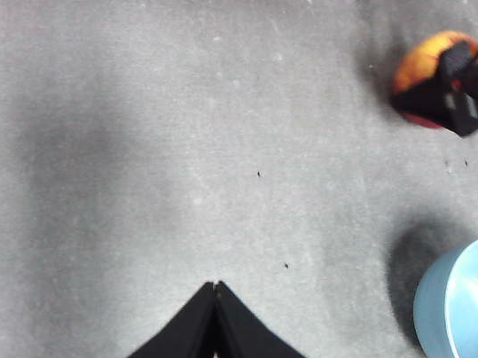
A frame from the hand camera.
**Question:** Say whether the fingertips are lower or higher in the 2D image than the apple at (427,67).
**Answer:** lower

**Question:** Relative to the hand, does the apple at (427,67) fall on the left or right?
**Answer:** right

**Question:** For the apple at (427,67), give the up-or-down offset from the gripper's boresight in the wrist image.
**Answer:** 6.7cm up

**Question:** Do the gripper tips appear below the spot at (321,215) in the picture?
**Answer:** yes

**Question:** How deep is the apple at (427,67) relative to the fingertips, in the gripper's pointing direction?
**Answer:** 23.4cm

